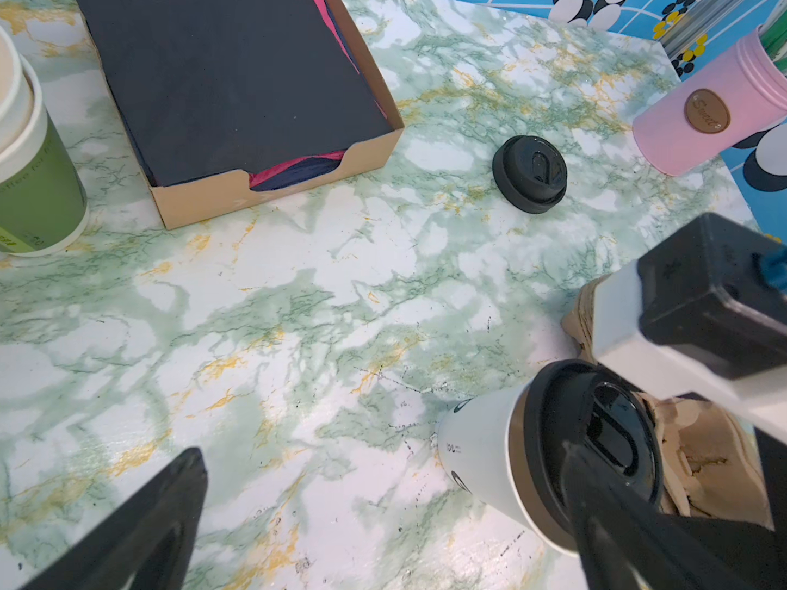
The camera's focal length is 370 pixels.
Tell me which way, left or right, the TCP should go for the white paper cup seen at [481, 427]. From what I can see, right.
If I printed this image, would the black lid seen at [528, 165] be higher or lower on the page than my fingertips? The black lid seen at [528, 165] is higher in the image.
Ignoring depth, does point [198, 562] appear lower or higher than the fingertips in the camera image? In the camera image, point [198, 562] appears lower than the fingertips.
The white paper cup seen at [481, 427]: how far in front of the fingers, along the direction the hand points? 10.2 centimetres in the pointing direction.
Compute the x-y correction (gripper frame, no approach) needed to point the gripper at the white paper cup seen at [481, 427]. Move the gripper 6.7 centimetres to the right and 10.9 centimetres down.
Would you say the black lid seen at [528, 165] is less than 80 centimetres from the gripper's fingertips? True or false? True
